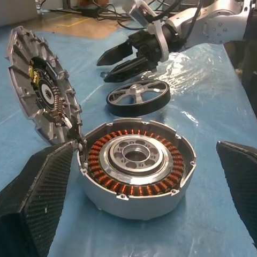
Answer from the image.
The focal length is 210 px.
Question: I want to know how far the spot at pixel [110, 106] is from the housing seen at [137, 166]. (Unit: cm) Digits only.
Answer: 12.5

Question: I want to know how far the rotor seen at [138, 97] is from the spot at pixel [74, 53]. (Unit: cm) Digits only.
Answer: 28.7

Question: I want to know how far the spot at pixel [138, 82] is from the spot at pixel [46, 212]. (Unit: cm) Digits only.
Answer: 24.5

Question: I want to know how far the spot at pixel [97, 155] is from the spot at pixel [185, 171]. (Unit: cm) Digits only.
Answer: 7.2

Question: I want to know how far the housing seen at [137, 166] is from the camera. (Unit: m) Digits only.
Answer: 0.156

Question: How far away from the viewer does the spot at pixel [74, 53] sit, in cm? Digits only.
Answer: 47.7

